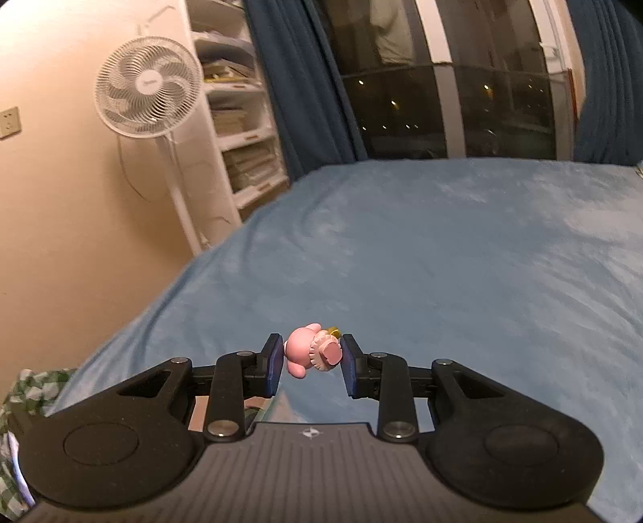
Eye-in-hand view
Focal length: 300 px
Compute the depth of point <187, 296> in camera coordinates.
1) 0.535 m
2) 1.164 m
1)
Can you tell how far point <239, 189> is from the camera?
1) 0.559 m
2) 1.158 m
3) 2.398 m
2)
What distance separates point <376, 294> from the camera?
1) 0.444 m
2) 0.700 m
3) 1.102 m
1)
